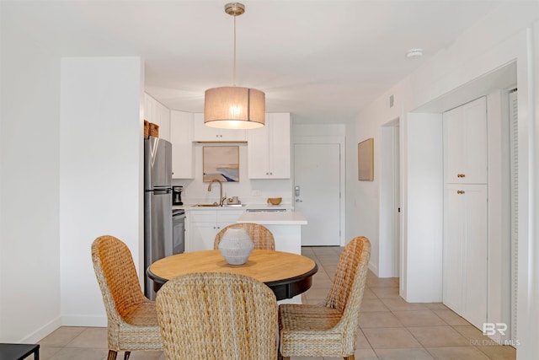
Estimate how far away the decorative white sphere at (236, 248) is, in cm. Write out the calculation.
Opposite edges: (235, 227), (235, 265)
Physical size ≈ 21.2 cm
Apparent size = 265 - 227 = 38 px
Focal length ≈ 370 px
Depth = focal length * physical size / apparent size = 370 * 21.2 / 38 = 206.4 cm
